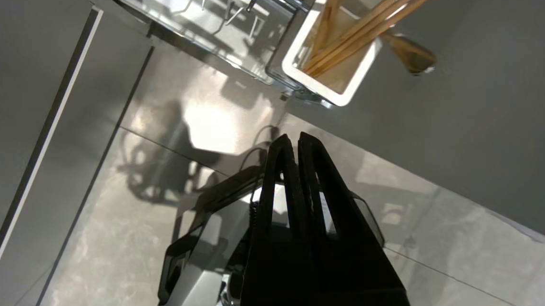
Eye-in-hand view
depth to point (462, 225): 1.123 m.
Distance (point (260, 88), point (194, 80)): 0.177 m.
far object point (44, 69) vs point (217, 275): Point (217, 275).
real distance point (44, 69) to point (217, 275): 0.537 m.
